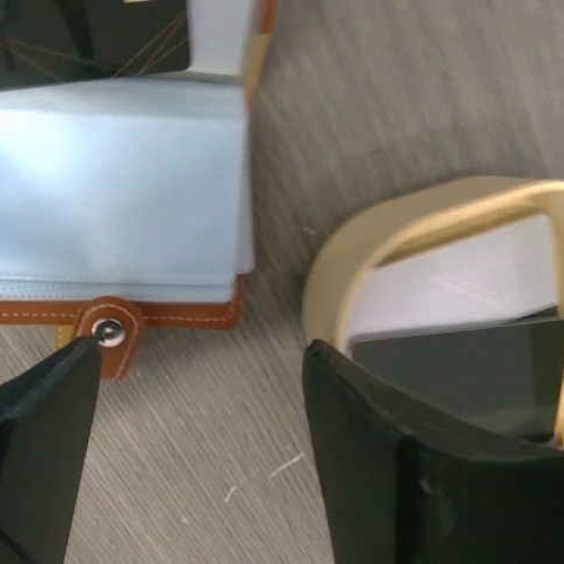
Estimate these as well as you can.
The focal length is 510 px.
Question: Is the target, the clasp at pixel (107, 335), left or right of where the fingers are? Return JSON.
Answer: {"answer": "left"}

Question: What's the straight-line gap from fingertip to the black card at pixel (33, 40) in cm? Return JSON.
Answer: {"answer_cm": 9.7}

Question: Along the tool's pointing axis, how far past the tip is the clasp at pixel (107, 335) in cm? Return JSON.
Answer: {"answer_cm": 0.8}

